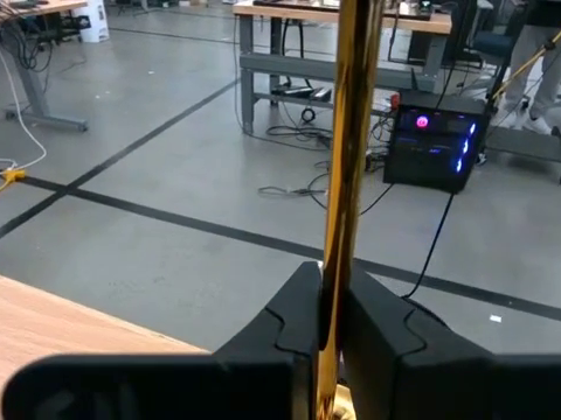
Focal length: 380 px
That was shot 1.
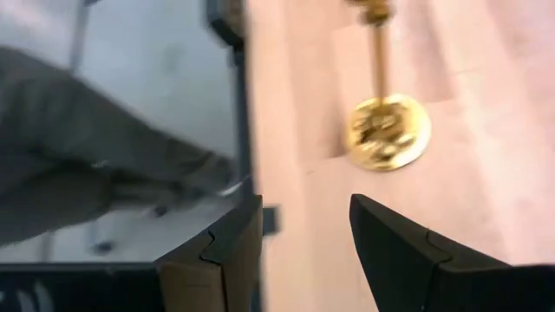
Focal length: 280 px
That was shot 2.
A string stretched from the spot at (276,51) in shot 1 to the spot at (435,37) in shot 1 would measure 1.03 m.
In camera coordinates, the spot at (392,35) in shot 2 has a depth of 0.26 m.
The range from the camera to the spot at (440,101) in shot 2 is 0.23 m.
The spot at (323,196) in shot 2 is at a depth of 0.25 m.
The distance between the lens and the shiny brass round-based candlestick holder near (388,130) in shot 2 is 0.24 m.
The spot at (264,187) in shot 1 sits 2.13 m from the camera.
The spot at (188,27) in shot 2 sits 1.41 m from the camera.
